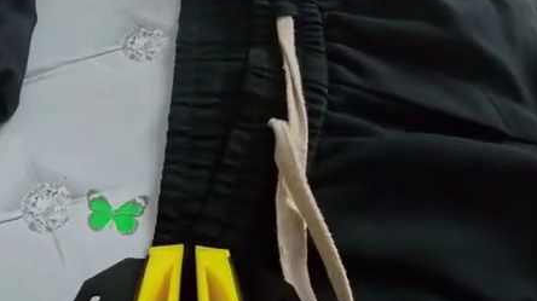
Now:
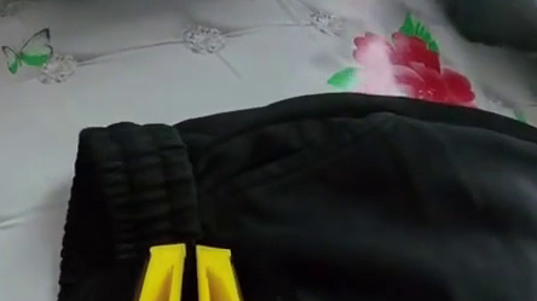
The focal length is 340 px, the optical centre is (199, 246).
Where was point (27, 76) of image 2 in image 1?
out of view
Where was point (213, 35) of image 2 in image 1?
out of view
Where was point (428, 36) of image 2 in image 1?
out of view
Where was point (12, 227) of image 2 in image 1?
out of view
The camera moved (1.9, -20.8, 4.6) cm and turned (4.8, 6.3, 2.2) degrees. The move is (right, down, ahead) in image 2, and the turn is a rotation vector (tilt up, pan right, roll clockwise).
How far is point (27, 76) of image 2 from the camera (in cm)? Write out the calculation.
In image 1: out of view, so can't triangulate
Depth by eye ≈ 21.7 cm
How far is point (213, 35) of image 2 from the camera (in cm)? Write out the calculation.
In image 1: out of view, so can't triangulate
Depth by eye ≈ 23.2 cm
